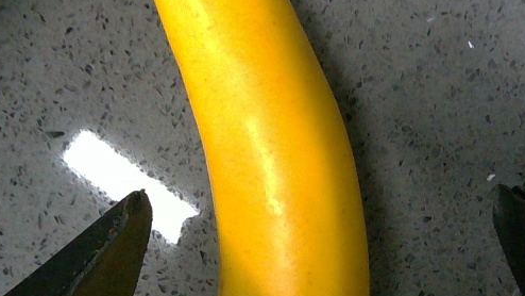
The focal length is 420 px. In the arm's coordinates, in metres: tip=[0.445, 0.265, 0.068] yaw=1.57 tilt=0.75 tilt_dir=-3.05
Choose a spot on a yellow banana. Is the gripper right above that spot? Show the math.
Yellow banana: pixel (289, 215)
Where the gripper would land: (307, 199)
Error right in the image ≈ -0.004 m
Error up in the image ≈ -0.004 m
Image right, in the arm's axes = (cos(yaw), sin(yaw)) = (cos(1.57), sin(1.57)) = (0.001, 1.000)
Image up, in the arm's axes = (-sin(yaw), cos(yaw)) = (-1.000, 0.001)
Move = error right × image right + error up × image up = -0.004 × (0.001, 1.000) + (-0.004) × (-1.000, 0.001) = (0.004, -0.004) m
Target = tip + move = (0.445, 0.265) + (0.004, -0.004) = (0.449, 0.261) m
Length of the move = √(0.004² + (-0.004)²) = 0.006 m
Lined up (within 0.02 m)? 0.006 < 0.02, so yes
